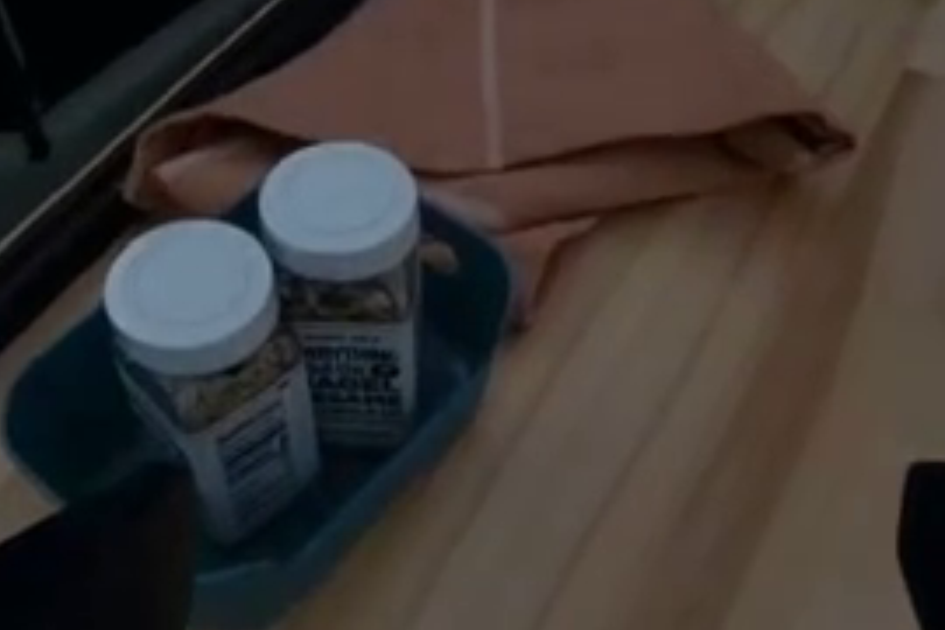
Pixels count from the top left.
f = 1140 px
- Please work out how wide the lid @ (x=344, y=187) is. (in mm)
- 44mm
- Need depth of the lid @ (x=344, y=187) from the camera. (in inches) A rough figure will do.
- 13in
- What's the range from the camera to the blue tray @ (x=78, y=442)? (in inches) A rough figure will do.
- 14in
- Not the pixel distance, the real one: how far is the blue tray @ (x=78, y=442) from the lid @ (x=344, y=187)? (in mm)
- 127mm
